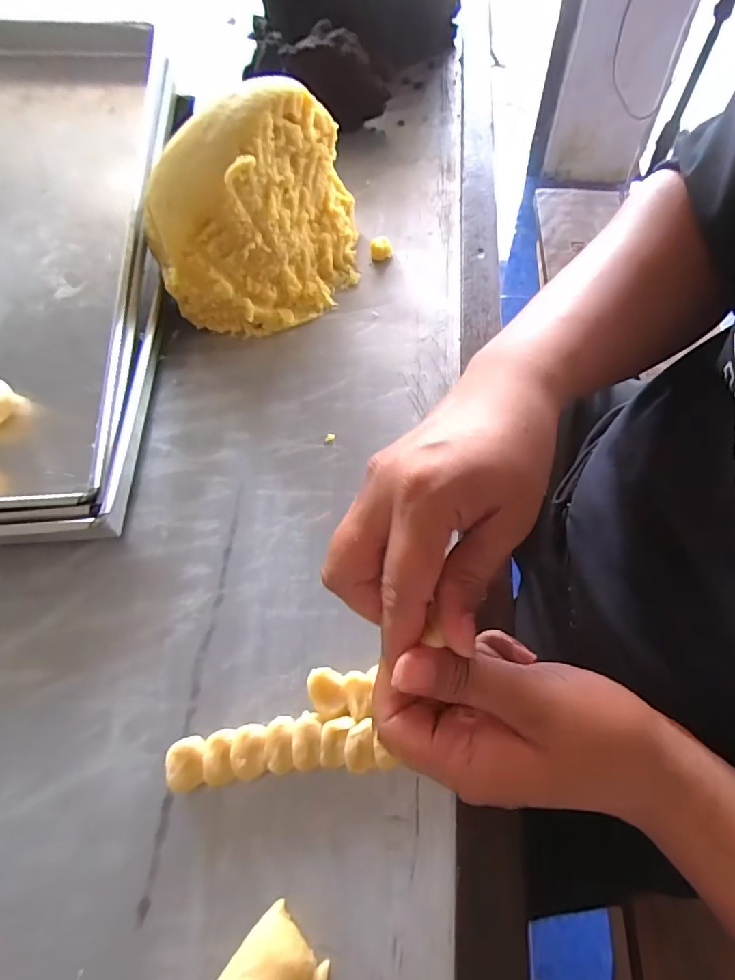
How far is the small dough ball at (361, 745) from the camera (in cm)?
27.1
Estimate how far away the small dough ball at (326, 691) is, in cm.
28.1
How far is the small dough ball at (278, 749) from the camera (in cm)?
26.9
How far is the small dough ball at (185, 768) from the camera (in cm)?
26.2
